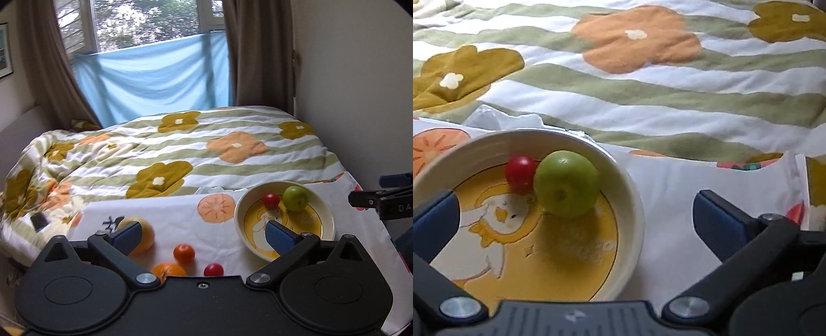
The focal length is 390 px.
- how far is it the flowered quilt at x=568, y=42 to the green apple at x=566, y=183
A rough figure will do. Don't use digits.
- sixty centimetres
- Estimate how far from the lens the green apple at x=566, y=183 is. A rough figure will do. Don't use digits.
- twenty-nine centimetres
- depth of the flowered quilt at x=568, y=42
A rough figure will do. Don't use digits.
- eighty-two centimetres
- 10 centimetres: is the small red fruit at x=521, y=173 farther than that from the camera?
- yep
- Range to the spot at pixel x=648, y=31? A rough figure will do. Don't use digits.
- eighty-four centimetres
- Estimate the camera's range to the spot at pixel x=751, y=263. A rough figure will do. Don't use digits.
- eight centimetres
